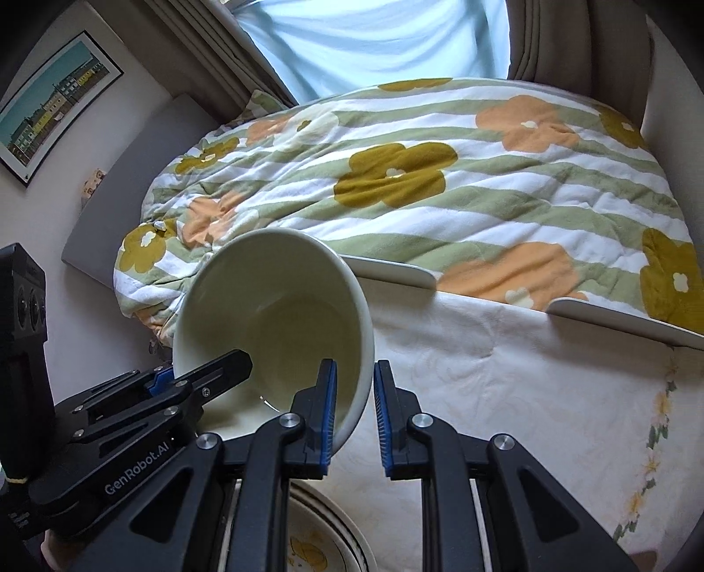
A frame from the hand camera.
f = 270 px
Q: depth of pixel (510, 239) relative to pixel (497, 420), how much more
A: 23.6 cm.
